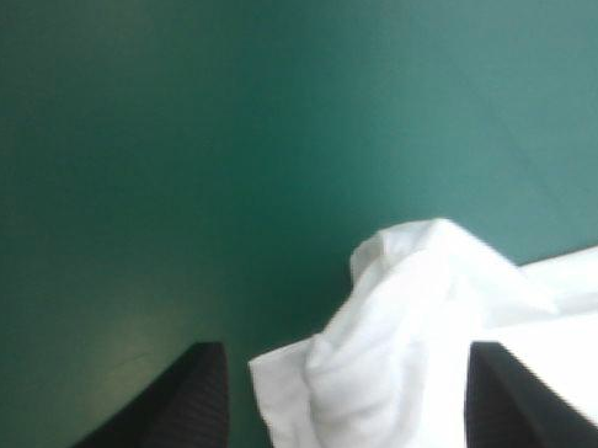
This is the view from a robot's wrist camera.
| the T-shirt at (x=401, y=378) lateral side relative to the gripper | right |
| remaining end effector advance to the T-shirt at (x=401, y=378) | 9.2 cm |
